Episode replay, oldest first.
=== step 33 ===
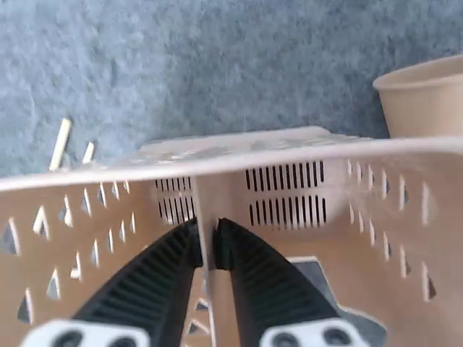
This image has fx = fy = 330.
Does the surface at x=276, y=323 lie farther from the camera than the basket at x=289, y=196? nope
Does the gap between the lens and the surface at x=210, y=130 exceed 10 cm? yep
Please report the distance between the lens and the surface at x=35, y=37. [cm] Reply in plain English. 22 cm.
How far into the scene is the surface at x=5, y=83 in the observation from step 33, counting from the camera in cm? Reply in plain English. 23 cm.
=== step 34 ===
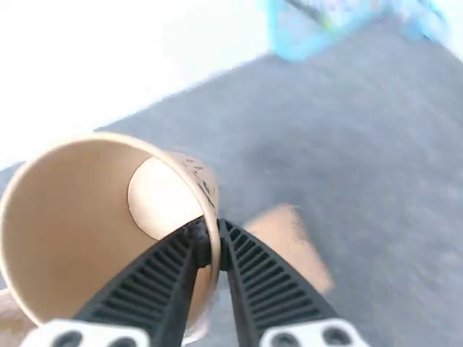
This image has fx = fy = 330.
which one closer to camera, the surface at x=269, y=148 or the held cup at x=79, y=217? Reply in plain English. Should be the held cup at x=79, y=217.
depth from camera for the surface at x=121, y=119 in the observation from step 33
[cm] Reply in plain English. Somewhere near 23 cm.
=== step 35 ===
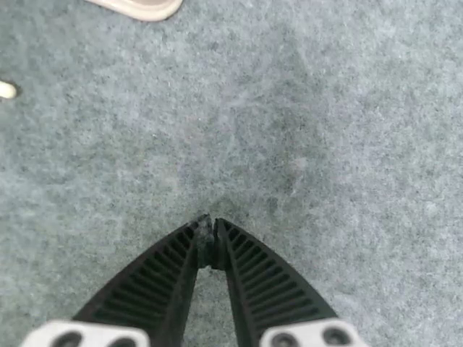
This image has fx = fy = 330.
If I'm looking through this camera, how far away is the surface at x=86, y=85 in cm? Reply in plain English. Somewhere near 14 cm.
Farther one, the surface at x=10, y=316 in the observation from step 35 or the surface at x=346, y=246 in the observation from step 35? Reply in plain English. The surface at x=346, y=246 in the observation from step 35 is deeper.
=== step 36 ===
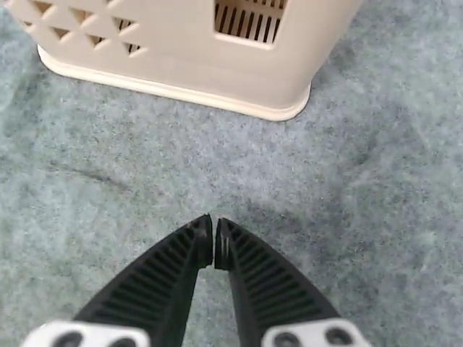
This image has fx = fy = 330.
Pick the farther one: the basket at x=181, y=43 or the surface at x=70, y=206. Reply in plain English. The more distant is the surface at x=70, y=206.
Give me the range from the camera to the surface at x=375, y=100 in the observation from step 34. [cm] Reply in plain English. Roughly 45 cm.
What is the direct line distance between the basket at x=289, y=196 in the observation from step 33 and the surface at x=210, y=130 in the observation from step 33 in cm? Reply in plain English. About 7 cm, straight-line.
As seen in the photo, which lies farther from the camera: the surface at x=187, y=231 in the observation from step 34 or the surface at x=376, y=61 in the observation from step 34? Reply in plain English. The surface at x=376, y=61 in the observation from step 34, by depth.
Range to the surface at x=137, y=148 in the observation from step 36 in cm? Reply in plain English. The surface at x=137, y=148 in the observation from step 36 sits about 16 cm away.
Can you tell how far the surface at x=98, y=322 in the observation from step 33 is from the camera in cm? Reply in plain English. It's 8 cm away.
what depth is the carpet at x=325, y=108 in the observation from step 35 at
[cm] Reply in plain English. Looks like 17 cm.
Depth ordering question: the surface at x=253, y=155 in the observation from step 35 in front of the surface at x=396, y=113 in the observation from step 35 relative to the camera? yep
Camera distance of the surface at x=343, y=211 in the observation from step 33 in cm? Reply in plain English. 21 cm, roughly.
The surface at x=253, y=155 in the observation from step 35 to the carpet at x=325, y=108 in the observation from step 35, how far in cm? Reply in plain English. I get 5 cm.
